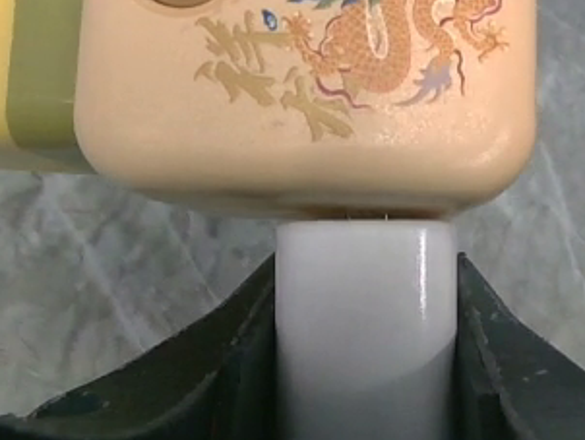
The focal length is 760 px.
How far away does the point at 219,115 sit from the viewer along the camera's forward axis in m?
0.089

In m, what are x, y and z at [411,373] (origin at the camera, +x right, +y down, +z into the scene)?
(0.016, 0.020, 0.100)

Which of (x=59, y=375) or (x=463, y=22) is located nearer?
(x=463, y=22)

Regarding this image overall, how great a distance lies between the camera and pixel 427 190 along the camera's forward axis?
0.090m

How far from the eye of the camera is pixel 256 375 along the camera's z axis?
0.334 ft

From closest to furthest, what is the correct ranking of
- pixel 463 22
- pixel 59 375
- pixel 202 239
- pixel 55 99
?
1. pixel 463 22
2. pixel 55 99
3. pixel 59 375
4. pixel 202 239

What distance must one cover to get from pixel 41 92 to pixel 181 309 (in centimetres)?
16.5

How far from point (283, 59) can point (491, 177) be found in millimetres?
28

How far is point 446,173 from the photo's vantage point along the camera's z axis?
0.288ft

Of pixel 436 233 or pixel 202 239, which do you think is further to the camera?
pixel 202 239

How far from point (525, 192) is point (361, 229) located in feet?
0.797

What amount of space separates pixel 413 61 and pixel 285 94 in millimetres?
15

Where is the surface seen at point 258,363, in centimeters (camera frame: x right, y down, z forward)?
(-0.4, 1.9, 10.3)

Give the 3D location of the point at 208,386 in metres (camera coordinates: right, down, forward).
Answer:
(-0.009, 0.018, 0.085)

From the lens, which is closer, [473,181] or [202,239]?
[473,181]

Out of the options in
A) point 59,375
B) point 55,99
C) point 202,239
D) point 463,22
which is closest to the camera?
point 463,22

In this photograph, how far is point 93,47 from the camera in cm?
9.3

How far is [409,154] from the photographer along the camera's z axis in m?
0.087

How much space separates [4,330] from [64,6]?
0.540 ft

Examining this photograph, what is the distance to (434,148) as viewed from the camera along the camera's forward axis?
3.42 inches

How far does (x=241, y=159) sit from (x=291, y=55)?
0.53 inches

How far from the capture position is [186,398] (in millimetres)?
81

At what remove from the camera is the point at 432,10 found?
0.087 m
